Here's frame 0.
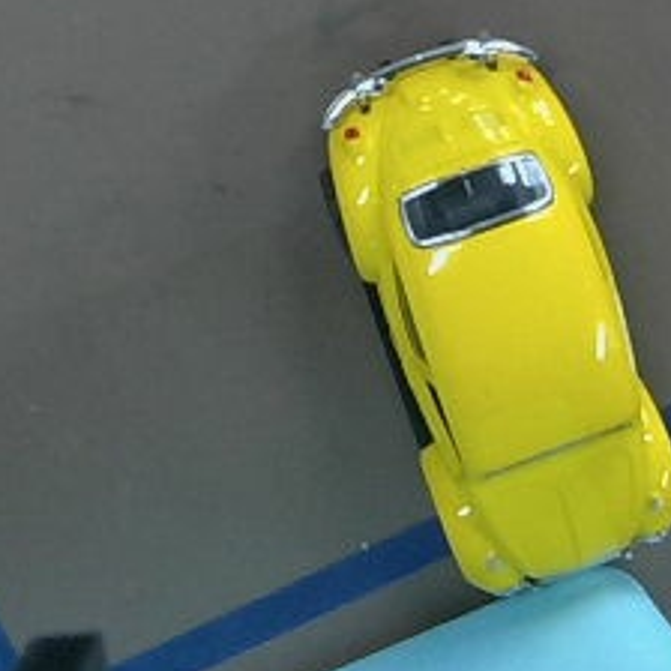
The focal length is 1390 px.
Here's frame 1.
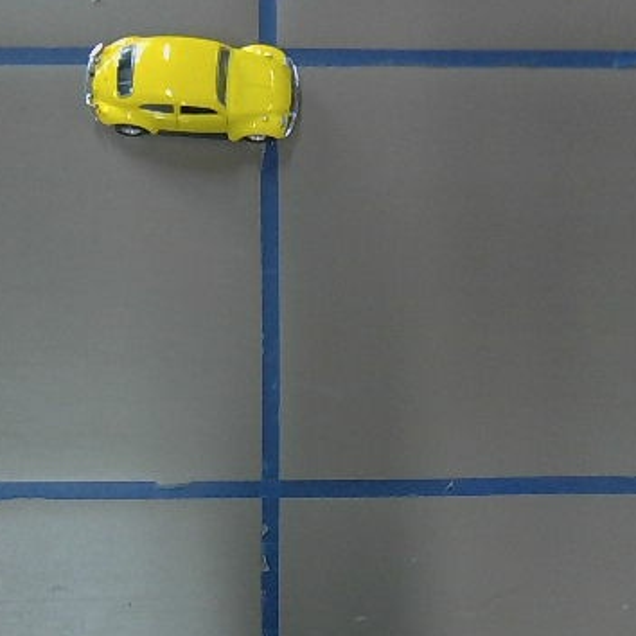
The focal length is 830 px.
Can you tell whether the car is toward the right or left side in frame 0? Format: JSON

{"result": "right"}

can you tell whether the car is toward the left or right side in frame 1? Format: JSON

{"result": "left"}

